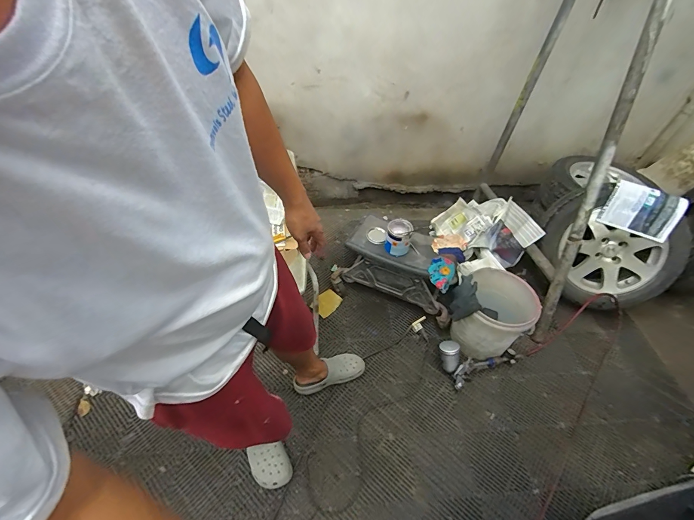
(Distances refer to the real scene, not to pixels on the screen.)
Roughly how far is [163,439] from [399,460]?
2.684 feet

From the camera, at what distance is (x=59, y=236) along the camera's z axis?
20.1 cm

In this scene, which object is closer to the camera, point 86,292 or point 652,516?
point 86,292

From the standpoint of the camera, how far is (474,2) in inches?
58.46

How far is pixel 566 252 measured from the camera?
4.187 feet

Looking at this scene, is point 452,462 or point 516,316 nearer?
point 452,462

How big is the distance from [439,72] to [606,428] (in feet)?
5.72

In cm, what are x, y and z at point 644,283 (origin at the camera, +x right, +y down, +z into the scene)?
(127.3, 10.1, 138.4)

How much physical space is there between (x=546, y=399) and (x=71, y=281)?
156.0 cm

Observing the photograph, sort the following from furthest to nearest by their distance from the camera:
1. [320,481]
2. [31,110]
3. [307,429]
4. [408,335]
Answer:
1. [408,335]
2. [307,429]
3. [320,481]
4. [31,110]

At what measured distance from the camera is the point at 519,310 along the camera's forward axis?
1.29 m

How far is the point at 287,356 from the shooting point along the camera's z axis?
109.5 cm

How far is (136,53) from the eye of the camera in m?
0.21

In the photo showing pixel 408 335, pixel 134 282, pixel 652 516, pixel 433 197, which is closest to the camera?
pixel 134 282

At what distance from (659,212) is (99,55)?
1.79 meters

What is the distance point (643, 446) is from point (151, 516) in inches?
63.08

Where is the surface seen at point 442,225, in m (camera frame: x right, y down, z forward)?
(0.538, -0.190, 1.864)

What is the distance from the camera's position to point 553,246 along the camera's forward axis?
153.5 centimetres

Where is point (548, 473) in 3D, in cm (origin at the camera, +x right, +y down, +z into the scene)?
(70.7, 74.9, 113.4)

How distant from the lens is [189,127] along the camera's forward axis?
26.3 centimetres

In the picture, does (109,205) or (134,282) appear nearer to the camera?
(109,205)

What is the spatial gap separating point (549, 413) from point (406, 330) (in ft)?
2.08

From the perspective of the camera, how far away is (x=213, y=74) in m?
0.28
